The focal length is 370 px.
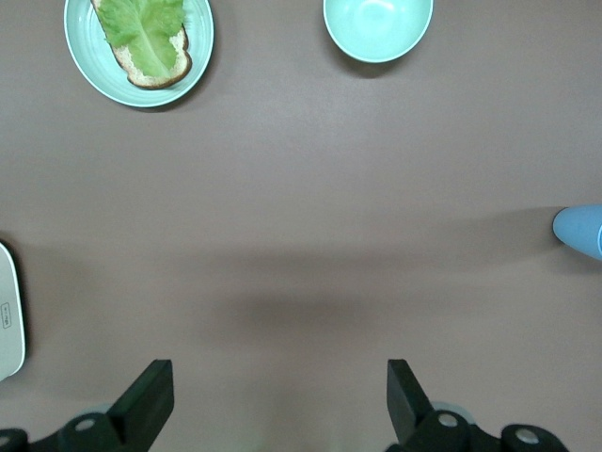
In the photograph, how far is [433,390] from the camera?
592 mm

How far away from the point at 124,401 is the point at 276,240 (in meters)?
0.44

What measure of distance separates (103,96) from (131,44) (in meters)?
0.09

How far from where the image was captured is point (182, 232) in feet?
1.81

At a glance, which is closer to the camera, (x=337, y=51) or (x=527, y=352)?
(x=337, y=51)

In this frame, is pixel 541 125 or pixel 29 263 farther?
pixel 29 263

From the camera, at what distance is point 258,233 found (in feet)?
1.81

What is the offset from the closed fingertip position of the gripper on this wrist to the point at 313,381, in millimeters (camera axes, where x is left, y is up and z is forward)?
(-26, -185, 428)

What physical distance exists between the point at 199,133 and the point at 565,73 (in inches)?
20.64

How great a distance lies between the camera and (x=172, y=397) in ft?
0.49

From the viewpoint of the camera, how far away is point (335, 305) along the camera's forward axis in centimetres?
56.9

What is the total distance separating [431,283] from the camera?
0.56 m

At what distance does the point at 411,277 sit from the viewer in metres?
0.56

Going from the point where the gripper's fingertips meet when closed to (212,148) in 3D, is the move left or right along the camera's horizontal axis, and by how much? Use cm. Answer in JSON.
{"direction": "left", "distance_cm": 12.4}

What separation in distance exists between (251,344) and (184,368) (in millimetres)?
119

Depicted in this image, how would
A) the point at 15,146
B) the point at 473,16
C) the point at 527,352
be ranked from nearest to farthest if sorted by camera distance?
the point at 473,16
the point at 15,146
the point at 527,352

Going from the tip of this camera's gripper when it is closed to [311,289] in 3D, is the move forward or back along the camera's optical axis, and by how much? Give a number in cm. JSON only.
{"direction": "forward", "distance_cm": 40.1}

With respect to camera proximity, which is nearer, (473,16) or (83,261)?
(473,16)

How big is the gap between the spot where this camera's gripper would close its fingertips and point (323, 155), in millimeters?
406

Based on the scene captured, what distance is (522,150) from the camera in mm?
525

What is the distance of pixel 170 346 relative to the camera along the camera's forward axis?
1.920 feet

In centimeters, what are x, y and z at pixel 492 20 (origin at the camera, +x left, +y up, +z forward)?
(-25.9, 28.8, 49.6)

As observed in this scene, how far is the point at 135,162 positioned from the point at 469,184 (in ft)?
1.62

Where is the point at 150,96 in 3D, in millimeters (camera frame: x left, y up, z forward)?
(215, 187, 509)

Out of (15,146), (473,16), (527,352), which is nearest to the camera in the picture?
(473,16)

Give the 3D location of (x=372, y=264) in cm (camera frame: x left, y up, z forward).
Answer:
(-10.4, -5.2, 55.7)

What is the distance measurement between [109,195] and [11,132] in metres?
0.17
